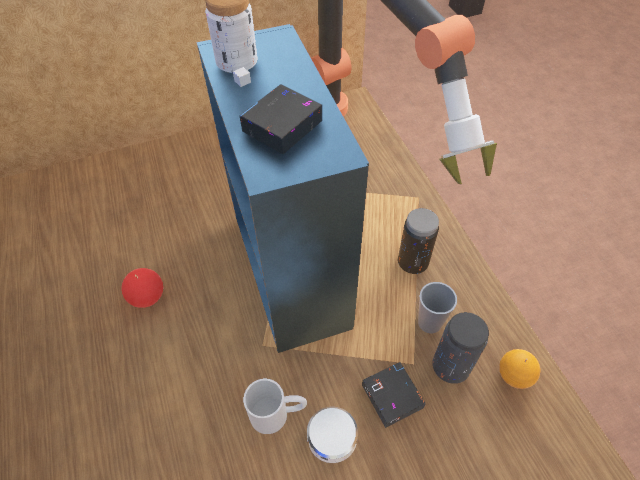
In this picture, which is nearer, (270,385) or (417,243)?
(270,385)

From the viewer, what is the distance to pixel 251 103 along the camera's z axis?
2.369 ft

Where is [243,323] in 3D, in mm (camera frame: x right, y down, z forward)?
(-150, 164, 1018)

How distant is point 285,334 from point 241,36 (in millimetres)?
500

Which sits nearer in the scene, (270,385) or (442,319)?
(270,385)

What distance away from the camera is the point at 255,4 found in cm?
120.3

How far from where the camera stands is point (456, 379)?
919mm

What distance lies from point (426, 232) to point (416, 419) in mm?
333

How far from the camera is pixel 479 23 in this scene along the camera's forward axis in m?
2.82

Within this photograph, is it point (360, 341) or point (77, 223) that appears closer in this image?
point (360, 341)

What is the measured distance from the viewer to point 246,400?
2.797 ft

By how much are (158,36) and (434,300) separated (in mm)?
843

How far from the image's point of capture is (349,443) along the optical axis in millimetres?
847

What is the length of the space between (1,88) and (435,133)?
168.6 centimetres

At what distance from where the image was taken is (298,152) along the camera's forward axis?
2.176 ft

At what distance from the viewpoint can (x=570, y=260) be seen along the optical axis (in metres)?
1.89

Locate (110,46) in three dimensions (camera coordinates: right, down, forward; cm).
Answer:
(-46.6, -43.1, 115.6)
